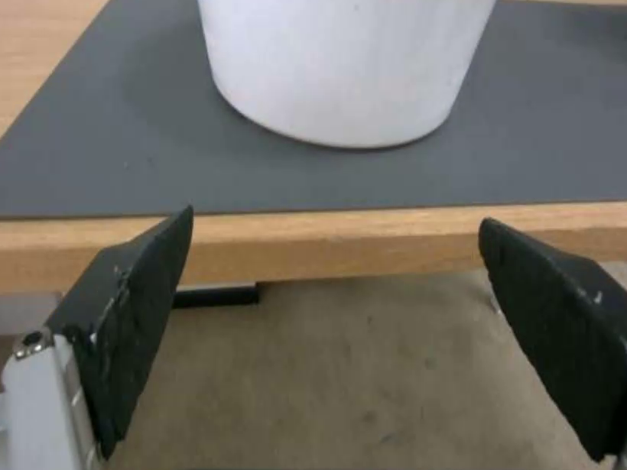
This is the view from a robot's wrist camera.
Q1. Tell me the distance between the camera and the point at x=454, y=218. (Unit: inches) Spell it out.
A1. eight inches

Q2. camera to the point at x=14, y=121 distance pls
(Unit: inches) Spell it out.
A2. nine inches

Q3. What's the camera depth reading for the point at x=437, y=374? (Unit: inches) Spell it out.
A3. forty-three inches

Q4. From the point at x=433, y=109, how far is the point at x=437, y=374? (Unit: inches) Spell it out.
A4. thirty-eight inches

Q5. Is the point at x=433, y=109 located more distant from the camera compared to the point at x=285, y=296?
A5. nope

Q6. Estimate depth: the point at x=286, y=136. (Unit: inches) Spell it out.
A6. ten inches

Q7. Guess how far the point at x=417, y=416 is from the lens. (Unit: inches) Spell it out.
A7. forty inches

